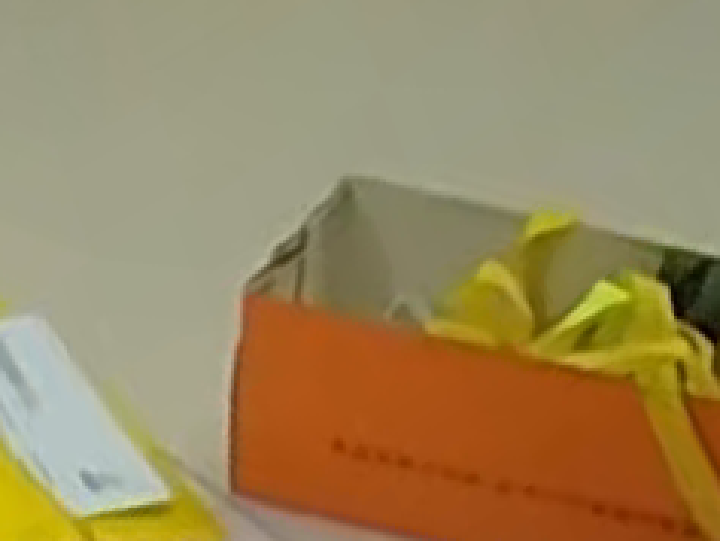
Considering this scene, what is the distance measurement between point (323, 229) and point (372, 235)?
2.9 cm

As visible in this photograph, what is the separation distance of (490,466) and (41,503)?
210mm

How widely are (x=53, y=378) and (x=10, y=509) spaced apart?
13.4 centimetres

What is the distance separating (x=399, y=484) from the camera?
1.037 m

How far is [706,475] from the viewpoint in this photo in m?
0.968

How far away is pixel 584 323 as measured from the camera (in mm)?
1078

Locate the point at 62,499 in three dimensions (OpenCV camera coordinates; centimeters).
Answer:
(-13.9, 10.8, 101.7)

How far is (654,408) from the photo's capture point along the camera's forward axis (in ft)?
3.162

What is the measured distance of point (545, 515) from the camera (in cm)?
101.7

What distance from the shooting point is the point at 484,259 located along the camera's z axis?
112.1cm

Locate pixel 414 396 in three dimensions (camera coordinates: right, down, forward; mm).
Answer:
(26, 60, 1012)

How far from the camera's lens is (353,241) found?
1141 millimetres

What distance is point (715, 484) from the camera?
967 mm

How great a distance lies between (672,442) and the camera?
0.967 m

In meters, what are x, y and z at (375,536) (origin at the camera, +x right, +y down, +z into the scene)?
(0.007, 0.128, 1.034)
